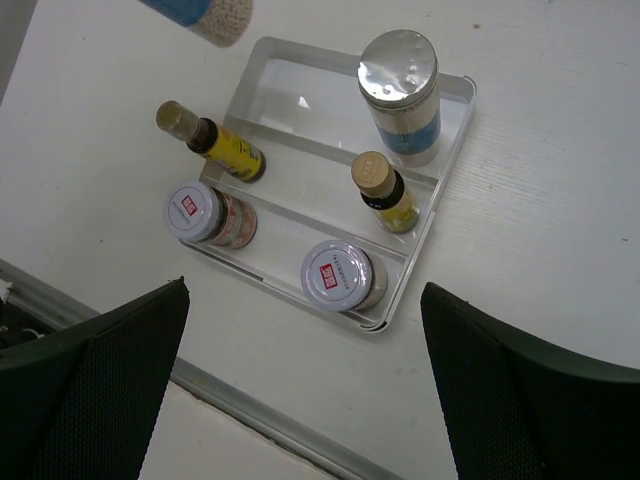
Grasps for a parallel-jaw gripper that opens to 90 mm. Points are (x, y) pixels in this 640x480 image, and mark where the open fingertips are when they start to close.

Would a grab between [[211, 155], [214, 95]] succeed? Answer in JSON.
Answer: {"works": false, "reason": "slips"}

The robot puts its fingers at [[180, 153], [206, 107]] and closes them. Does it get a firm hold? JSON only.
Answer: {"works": true}

